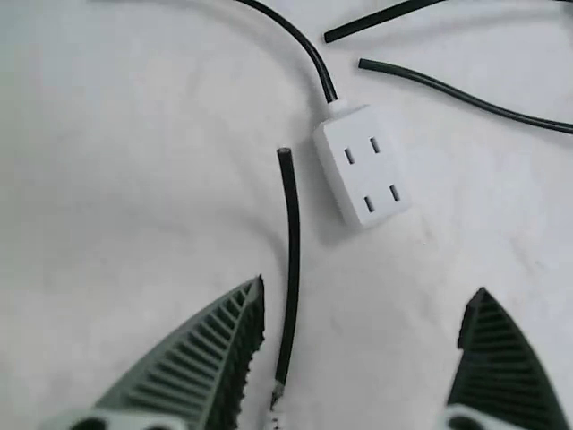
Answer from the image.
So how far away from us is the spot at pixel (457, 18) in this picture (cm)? 19.0 centimeters.
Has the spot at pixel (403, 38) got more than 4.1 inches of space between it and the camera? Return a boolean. True
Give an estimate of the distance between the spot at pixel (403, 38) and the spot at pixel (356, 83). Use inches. roughly 1.2 inches
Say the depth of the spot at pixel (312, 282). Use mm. It's 188 millimeters away.
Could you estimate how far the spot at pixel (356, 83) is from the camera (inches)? Somewhere near 7.4 inches.
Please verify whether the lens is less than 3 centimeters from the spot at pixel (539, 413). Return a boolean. False
